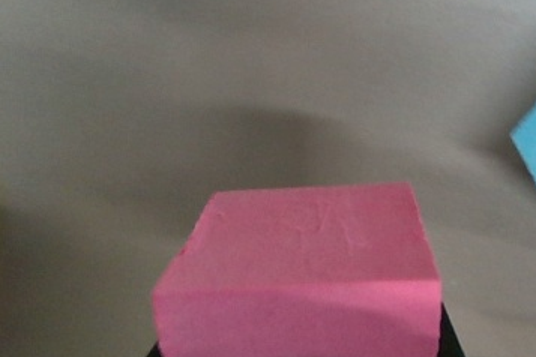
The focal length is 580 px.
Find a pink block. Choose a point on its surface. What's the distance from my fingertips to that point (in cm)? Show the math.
Where the fingertips would meet: at (313, 323), depth ≈ 16.4 cm
Pink block: at (299, 296), depth ≈ 11.9 cm
Forward = object depth - fingertip depth = 11.9 - 16.4 = -4.5 cm
Right of the fingertips ≈ 0.0 cm
Down from the fingertips ≈ -2.2 cm
Straight-line distance = √(forward² + right² + down²) = √((-4.5)² + 0.0² + (-2.2)²) = 5.0 cm
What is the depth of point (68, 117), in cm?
25.7
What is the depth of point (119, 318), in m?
0.288
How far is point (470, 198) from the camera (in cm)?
25.5
